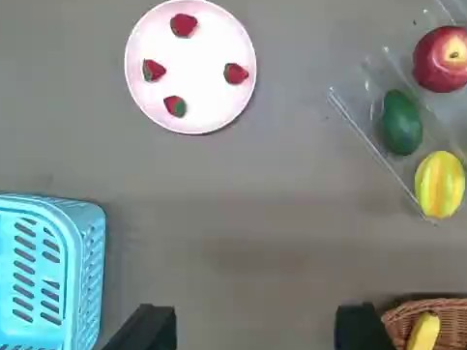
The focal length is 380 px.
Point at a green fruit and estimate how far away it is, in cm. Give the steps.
Position in the image: (398, 129)
Opposite edges: (392, 152), (409, 100)
Size in the image = sqrt((409 - 392)**2 + (152 - 100)**2) = 55 px
True size ~ 7.9 cm
Distance = focal length * true size / size in the image = 380 * 7.9 / 55 = 54.6 cm
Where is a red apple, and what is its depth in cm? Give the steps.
Position in the image: (446, 56)
Opposite edges: (446, 26), (446, 92)
Size in the image = 92 - 26 = 66 px
True size ~ 7.8 cm
Distance = focal length * true size / size in the image = 380 * 7.8 / 66 = 44.9 cm
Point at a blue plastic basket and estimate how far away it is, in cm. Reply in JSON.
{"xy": [38, 247], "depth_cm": 61.7}
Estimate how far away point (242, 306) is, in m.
0.658
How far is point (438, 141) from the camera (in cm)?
62.5
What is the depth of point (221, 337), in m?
0.667
